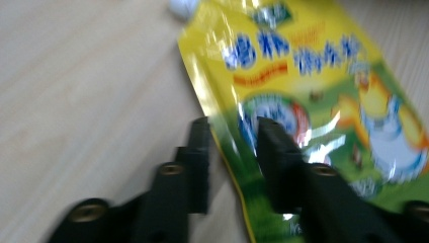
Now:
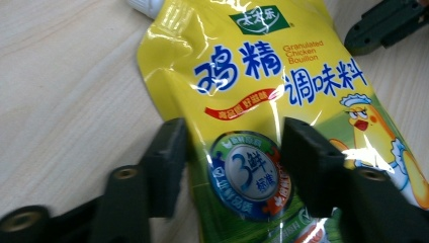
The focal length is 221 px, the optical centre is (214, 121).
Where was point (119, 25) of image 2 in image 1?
[166, 28]
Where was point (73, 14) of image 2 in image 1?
[134, 23]
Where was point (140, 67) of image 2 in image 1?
[184, 56]
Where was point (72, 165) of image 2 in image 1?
[144, 126]
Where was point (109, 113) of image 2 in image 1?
[166, 90]
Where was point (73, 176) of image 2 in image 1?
[146, 133]
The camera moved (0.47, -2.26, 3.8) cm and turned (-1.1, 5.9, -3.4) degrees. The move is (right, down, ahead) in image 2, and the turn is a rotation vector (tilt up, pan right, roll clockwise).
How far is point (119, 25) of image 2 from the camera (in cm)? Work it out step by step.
In image 1: (166, 28)
Lens distortion: small
With the camera's turn undone = (166, 28) rotated by (1.1, -5.9, 3.4) degrees = (147, 17)
Parallax in x = 147 - 119 = 28 px
Pixels from centre = 147 - 214 = -67 px
Depth = (focal length * move right - pixels from centre * move ahead) / parallax = (221 * 0.47 - (-67) * 3.8) / 28 = (103.87 - (-254.6)) / 28 = 358.47 / 28 = 12.8 cm
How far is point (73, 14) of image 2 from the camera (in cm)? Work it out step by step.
In image 1: (134, 23)
Lens distortion: small
With the camera's turn undone = (134, 23) rotated by (1.1, -5.9, 3.4) degrees = (113, 8)
Parallax in x = 113 - 73 = 40 px
Pixels from centre = 113 - 214 = -101 px
Depth = (focal length * move right - pixels from centre * move ahead) / parallax = (221 * 0.47 - (-101) * 3.8) / 40 = (103.87 - (-383.8)) / 40 = 487.67 / 40 = 12.2 cm
